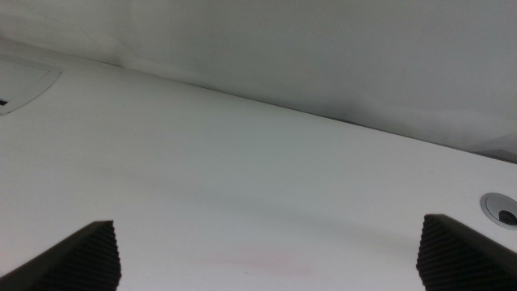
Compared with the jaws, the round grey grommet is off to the right.
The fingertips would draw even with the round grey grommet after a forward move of 30.1cm.
